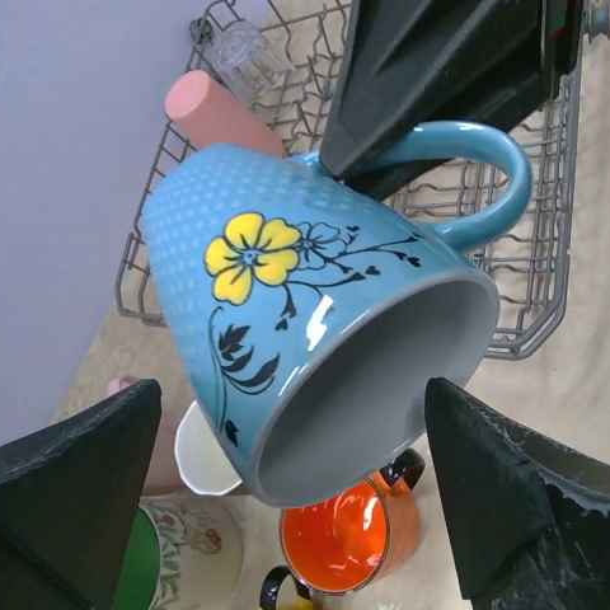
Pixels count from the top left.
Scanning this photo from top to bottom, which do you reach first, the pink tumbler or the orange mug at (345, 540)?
the pink tumbler

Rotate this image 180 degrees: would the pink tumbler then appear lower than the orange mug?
yes

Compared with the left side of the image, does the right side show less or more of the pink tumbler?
less

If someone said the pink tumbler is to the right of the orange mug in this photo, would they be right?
no

